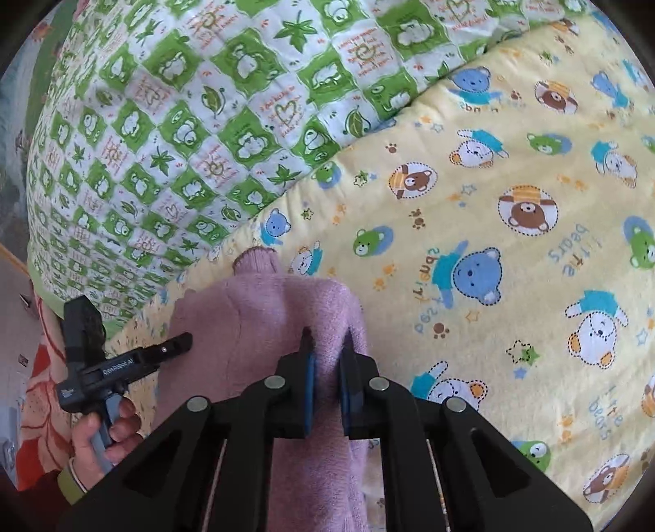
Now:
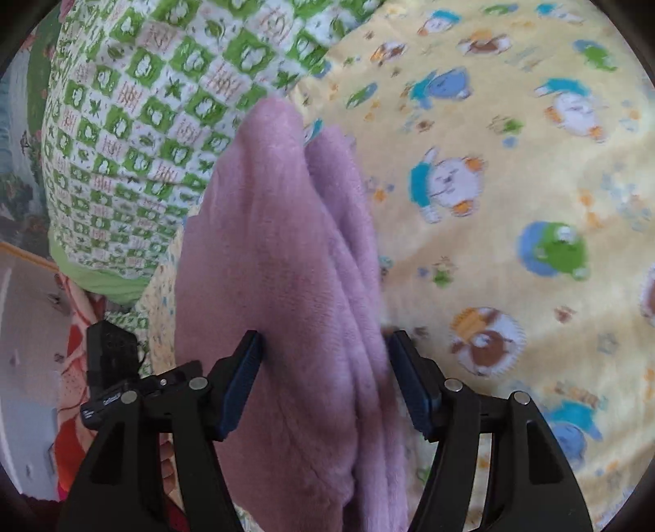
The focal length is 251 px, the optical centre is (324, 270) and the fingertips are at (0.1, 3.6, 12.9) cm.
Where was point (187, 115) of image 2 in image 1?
[173, 193]
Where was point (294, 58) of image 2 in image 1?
[299, 154]
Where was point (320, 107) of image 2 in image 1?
[321, 229]
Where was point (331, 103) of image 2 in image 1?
[335, 229]
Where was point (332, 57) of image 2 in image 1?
[343, 165]
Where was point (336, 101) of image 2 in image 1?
[341, 229]
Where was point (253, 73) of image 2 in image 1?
[250, 164]
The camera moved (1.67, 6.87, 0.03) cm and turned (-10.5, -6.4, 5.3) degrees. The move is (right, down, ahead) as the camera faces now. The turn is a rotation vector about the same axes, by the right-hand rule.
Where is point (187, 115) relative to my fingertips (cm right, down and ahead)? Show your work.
Same point in image 1: (173, 193)
Lens distortion: too large to triangulate
Estimated depth ≈ 20.3 cm
Right of the camera ≈ -14.8 cm
Down from the camera ≈ -16.9 cm
Offset = (right, down, depth) - fingertips = (-14.8, -16.9, 20.3) - (0.1, 3.6, 12.9) = (-14.9, -20.5, 7.4) cm
Is that point where the fingertips would close? no
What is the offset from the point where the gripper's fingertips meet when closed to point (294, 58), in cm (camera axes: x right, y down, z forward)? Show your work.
Same point in image 1: (299, 154)
Lens distortion: too large to triangulate
Estimated depth ≈ 16.5 cm
Right of the camera ≈ -2.7 cm
Down from the camera ≈ -19.2 cm
Offset = (right, down, depth) - fingertips = (-2.7, -19.2, 16.5) - (0.1, 3.6, 12.9) = (-2.8, -22.8, 3.6) cm
Is that point where the fingertips would close? no
